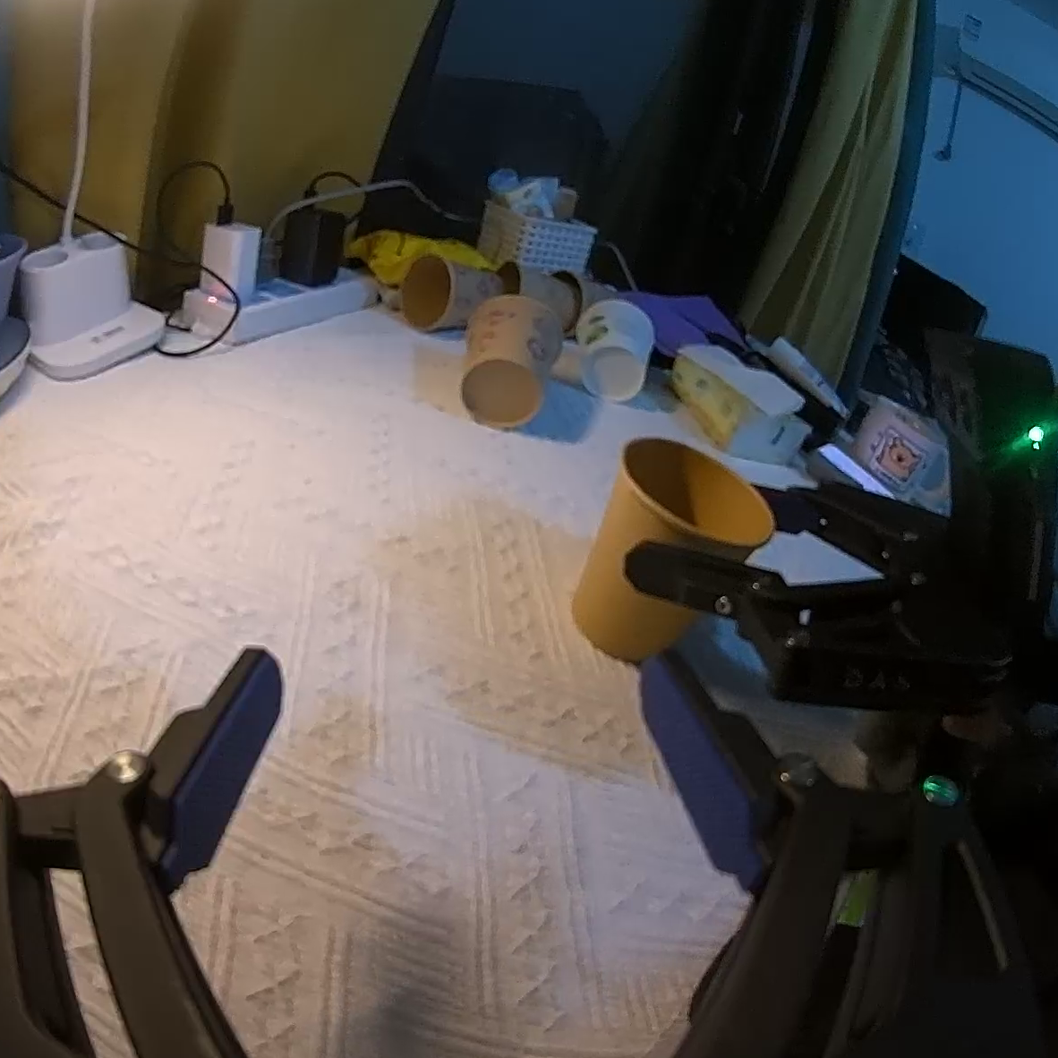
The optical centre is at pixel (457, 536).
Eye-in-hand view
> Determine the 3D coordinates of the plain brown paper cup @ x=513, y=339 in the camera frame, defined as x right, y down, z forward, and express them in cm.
(3.6, -11.4, 33.9)
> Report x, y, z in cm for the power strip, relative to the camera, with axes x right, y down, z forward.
(-14.1, -16.6, 39.6)
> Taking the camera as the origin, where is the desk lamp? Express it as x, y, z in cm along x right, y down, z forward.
(-26.7, -14.2, 30.8)
